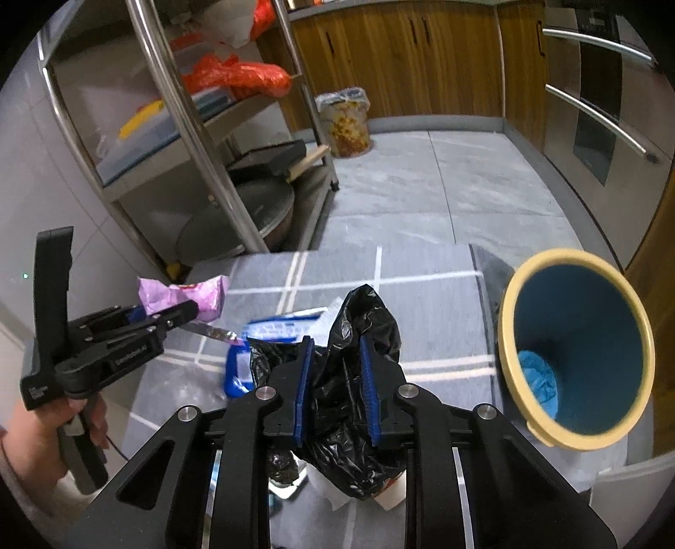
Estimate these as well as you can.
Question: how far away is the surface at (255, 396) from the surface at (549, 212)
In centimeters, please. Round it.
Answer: 96 cm

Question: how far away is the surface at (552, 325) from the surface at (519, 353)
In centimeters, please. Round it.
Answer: 8 cm

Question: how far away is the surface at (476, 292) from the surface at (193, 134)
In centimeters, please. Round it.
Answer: 43 cm

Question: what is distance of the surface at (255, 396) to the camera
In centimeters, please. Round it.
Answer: 7 cm

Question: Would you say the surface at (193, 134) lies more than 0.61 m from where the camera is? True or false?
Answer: false

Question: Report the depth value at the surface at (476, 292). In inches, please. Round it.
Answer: 11 in

